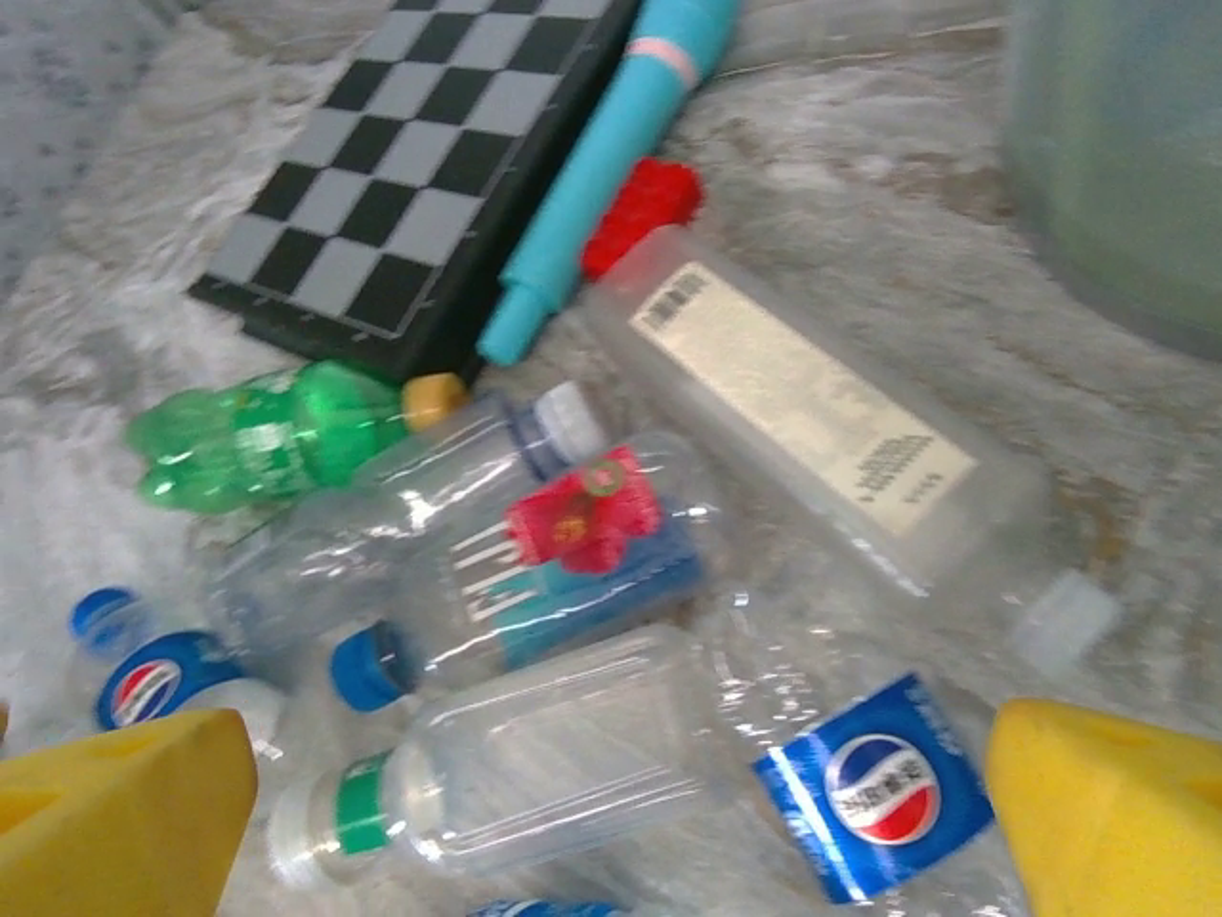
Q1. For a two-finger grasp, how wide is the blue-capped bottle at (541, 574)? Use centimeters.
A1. about 6.1 centimeters

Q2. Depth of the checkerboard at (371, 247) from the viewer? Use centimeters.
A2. about 37.2 centimeters

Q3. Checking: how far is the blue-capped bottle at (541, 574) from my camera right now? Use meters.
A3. about 0.258 meters

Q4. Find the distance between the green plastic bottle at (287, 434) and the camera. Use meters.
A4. about 0.317 meters

